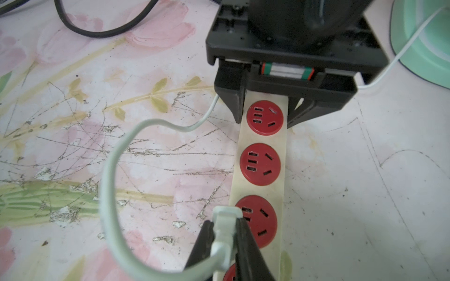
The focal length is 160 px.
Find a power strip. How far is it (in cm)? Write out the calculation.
Location: (271, 191)
Edges: (231, 183), (284, 186)
Span in pixels = sqrt((284 - 231)**2 + (186 - 183)**2) = 53 px
Actual span ~ 4.8 cm
Distance = focal length * actual span / span in pixels = 160 * 4.8 / 53 = 14.5 cm
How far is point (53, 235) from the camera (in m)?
0.159
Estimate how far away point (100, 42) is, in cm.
24.7
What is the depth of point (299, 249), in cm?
15.4
